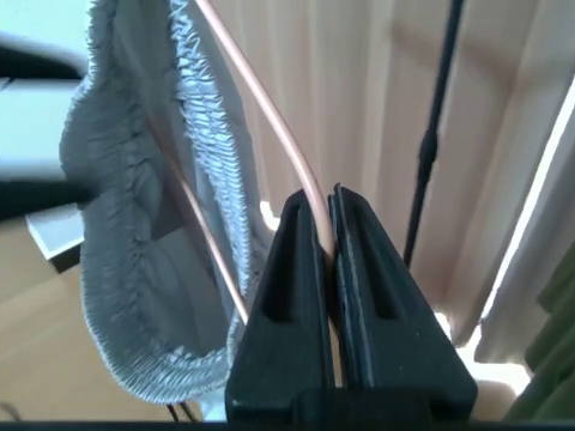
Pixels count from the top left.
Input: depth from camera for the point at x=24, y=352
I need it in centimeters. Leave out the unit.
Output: 145.5
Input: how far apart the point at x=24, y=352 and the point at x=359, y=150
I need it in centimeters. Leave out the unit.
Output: 142.8
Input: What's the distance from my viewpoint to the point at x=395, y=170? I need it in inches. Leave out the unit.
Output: 38.8
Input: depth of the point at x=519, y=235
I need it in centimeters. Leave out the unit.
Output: 82.4
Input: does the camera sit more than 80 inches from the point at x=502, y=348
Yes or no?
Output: no
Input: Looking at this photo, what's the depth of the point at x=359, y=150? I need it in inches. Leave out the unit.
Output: 40.5
